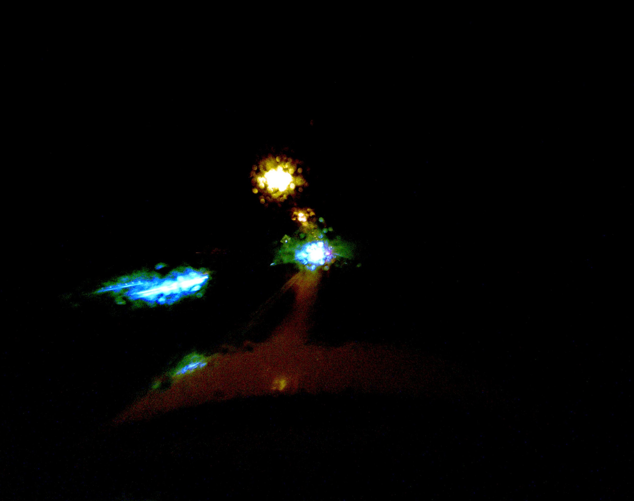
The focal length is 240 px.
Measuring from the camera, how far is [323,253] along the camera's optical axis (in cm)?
3738

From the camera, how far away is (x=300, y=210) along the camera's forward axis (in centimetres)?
2105

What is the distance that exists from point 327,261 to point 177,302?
3209 centimetres

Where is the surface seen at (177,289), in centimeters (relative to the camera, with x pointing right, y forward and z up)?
(-337, 556, -93)

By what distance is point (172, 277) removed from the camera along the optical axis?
554 cm

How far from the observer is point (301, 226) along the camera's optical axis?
36.6m

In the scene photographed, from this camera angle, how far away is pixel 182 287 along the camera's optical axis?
5.56 m

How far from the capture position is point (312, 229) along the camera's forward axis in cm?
3854

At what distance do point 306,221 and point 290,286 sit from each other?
18.2m

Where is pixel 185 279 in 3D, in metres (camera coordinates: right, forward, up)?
(-3.25, 5.65, -0.71)

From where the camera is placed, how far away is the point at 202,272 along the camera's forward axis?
5875mm

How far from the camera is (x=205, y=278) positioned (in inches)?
233

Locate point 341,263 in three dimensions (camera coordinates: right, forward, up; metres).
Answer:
(2.21, 26.09, -1.58)

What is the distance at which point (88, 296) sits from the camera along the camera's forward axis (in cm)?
673
